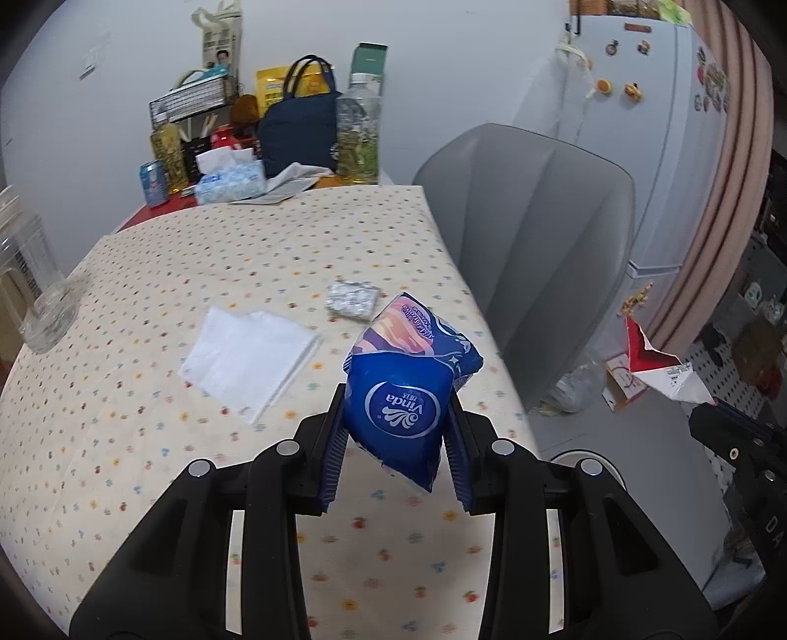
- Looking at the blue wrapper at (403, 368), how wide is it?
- Roughly 41 millimeters.
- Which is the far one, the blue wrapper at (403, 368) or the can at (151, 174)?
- The can is further away.
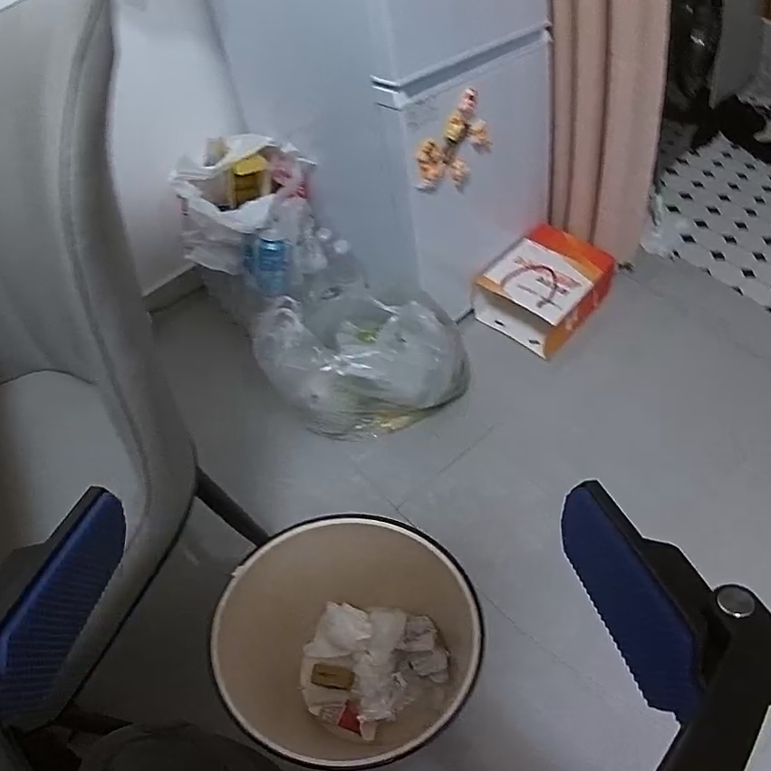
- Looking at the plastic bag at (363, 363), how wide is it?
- Roughly 354 millimeters.
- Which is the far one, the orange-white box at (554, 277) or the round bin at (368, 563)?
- The orange-white box is further away.
